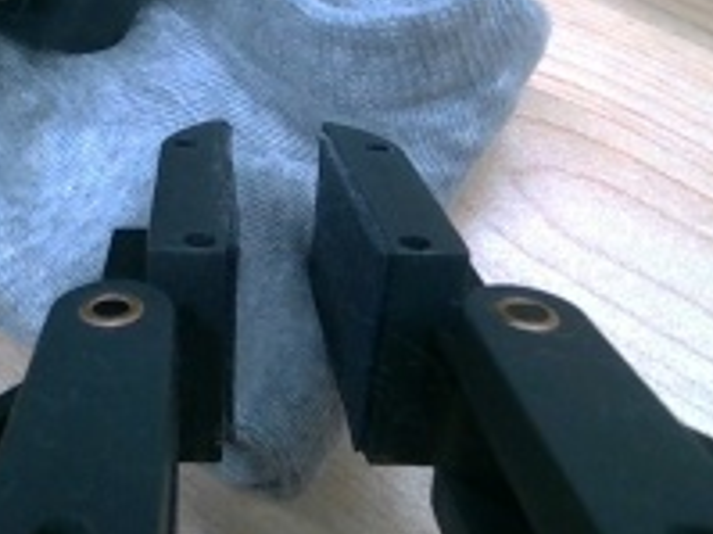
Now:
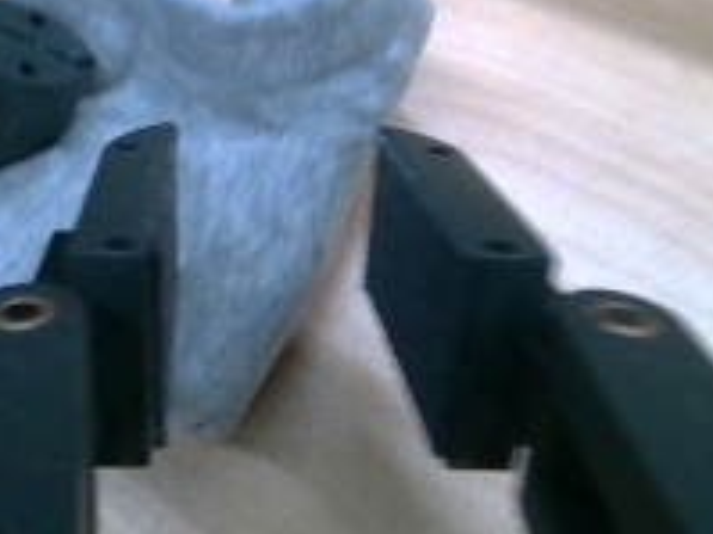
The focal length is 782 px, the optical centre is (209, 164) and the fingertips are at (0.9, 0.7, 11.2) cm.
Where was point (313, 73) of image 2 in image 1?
[405, 98]
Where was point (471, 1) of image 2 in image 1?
[565, 6]
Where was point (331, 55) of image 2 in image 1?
[429, 81]
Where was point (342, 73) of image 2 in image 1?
[438, 102]
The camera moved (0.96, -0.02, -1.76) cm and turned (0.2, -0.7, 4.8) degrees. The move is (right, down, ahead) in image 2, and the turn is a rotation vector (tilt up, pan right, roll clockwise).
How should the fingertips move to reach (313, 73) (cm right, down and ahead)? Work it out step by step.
In image 1: (405, 98)
Lens distortion: small
Without the rotation = (405, 98) rotated by (-0.2, 0.7, -4.8) degrees = (409, 84)
Shift in x = 409 − 313 = 96 px
Pixels from centre = 409 − 209 = 200 px
Depth = (focal length × move right − pixels from centre × move ahead) / shift = (782 × 0.96 − 200 × (-1.76)) / 96 = (750.72 − (-352)) / 96 = 1102.72 / 96 = 11.5 cm
Right of the camera = (x − centre x) × depth / focal length = (313 − 209) × 11.5 / 782 = 1.5 cm
Down from the camera = (y − centre y) × depth / focal length = (73 − 164) × 11.5 / 782 = -1.3 cm
Offset = (right, down, depth) − fingertips = (1.5, -1.3, 11.5) − (0.9, 0.7, 11.2) = (0.6, -2.0, 0.3) cm
Between the fingers? no
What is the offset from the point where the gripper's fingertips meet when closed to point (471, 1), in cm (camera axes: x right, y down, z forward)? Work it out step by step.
In image 1: (565, 6)
Lens distortion: small
Without the rotation = (565, 6) rotated by (-0.2, 0.7, -4.8) degrees = (562, -22)
Shift in x = 562 − 471 = 91 px
Pixels from centre = 562 − 209 = 353 px
Depth = (focal length × move right − pixels from centre × move ahead) / shift = (782 × 0.96 − 353 × (-1.76)) / 91 = (750.72 − (-621.28)) / 91 = 1372 / 91 = 15.1 cm
Right of the camera = (x − centre x) × depth / focal length = (471 − 209) × 15.1 / 782 = 5.1 cm
Down from the camera = (y − centre y) × depth / focal length = (1 − 164) × 15.1 / 782 = -3.1 cm
Offset = (right, down, depth) − fingertips = (5.1, -3.1, 15.1) − (0.9, 0.7, 11.2) = (4.2, -3.8, 3.9) cm
Between the fingers? no
